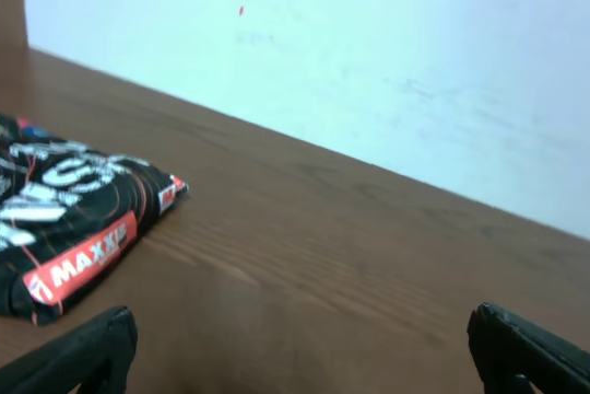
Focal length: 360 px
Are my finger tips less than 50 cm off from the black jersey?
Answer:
Yes
